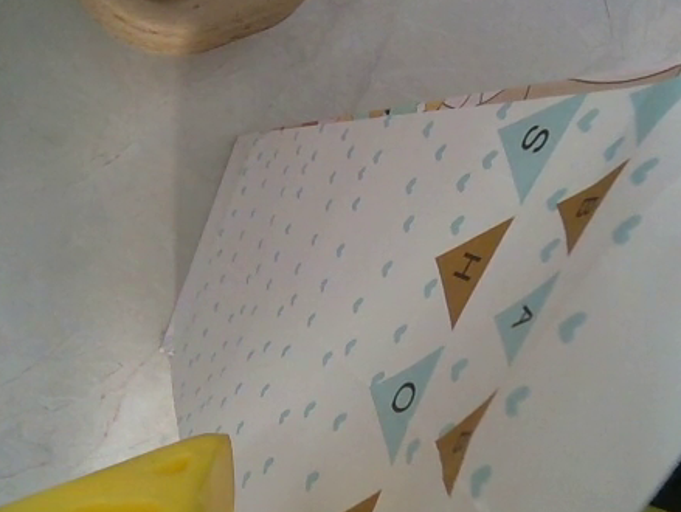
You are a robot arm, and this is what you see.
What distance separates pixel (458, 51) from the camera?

approximately 0.33 meters

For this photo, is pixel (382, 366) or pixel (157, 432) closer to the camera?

pixel (382, 366)

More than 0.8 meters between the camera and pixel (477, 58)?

no

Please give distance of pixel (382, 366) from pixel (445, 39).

approximately 0.27 meters

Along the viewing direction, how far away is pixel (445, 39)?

approximately 0.33 meters

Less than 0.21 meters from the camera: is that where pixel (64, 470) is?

no

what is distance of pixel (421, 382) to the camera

approximately 0.09 meters

